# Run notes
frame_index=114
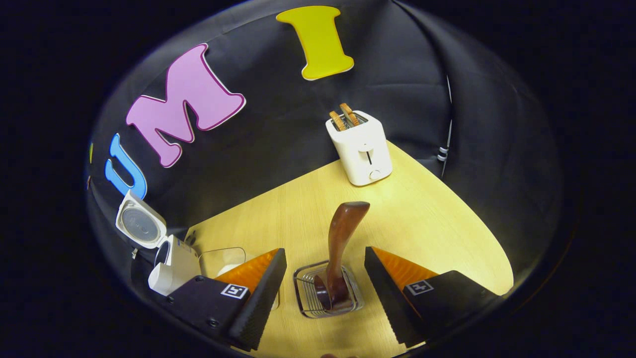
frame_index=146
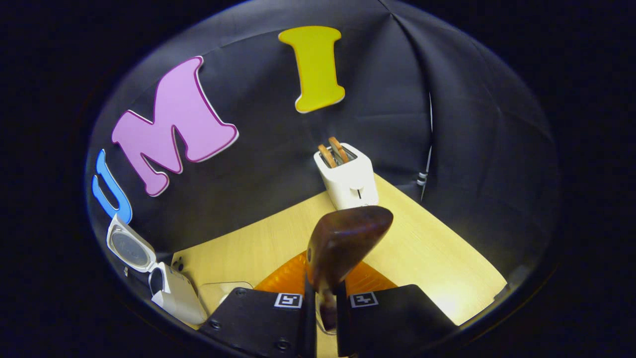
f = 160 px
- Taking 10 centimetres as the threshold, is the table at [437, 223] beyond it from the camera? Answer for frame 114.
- yes
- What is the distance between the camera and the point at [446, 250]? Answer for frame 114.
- 19.7 centimetres
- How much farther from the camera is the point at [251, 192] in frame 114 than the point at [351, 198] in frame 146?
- 17.6 centimetres
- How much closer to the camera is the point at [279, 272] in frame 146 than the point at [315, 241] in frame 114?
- 25.1 centimetres
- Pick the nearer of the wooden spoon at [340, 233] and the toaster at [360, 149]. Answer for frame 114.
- the wooden spoon
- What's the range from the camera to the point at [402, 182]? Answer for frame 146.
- 62.7 centimetres
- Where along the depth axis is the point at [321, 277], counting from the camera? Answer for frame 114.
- 18.4 centimetres
